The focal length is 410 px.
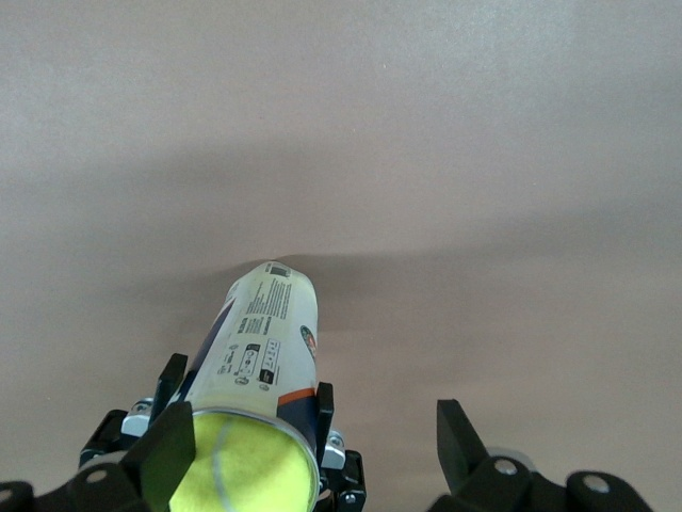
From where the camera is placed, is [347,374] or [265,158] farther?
[347,374]

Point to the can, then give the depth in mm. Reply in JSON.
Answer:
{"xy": [261, 332], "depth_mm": 220}

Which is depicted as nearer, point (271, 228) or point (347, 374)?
point (271, 228)

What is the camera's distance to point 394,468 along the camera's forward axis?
1.416 feet

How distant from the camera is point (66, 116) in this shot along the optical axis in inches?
12.06

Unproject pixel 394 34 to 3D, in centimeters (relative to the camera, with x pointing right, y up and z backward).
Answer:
(3.6, 15.6, -28.7)

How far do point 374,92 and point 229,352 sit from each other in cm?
20.9

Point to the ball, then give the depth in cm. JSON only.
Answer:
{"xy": [240, 469], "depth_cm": 15.6}

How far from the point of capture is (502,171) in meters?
0.320

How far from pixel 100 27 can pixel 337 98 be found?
0.564ft

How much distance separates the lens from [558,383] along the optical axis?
1.287 feet

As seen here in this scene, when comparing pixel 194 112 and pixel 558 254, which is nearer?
pixel 194 112

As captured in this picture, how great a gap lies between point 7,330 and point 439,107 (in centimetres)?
42.0

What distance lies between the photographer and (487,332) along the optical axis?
372 millimetres

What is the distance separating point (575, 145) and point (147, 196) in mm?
337

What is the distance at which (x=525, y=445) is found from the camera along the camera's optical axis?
0.420 metres

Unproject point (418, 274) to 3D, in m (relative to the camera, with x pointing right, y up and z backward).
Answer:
(0.064, -0.014, -0.352)

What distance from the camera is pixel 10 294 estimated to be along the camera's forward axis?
1.173 feet

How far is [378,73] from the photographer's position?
11.65 inches
